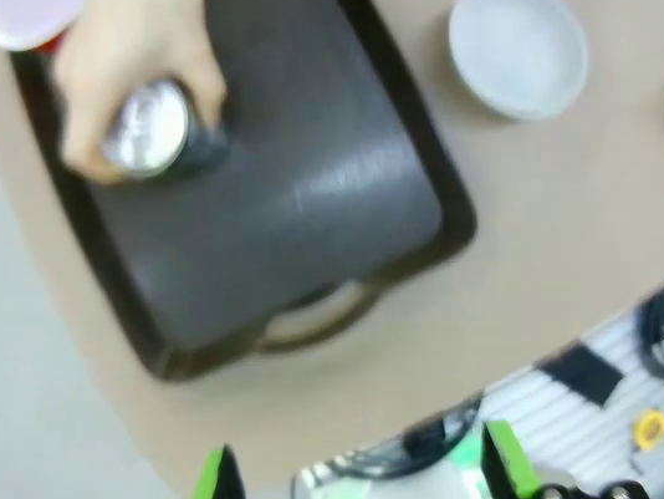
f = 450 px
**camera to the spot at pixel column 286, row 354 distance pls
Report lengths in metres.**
0.345 metres.

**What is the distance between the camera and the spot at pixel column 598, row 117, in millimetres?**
321 millimetres.

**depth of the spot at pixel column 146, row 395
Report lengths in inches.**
14.0 inches.

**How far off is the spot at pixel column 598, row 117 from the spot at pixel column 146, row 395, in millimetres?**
453 millimetres.

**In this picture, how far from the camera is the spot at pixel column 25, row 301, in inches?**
40.6 inches.

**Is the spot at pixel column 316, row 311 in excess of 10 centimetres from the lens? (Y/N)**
Y.

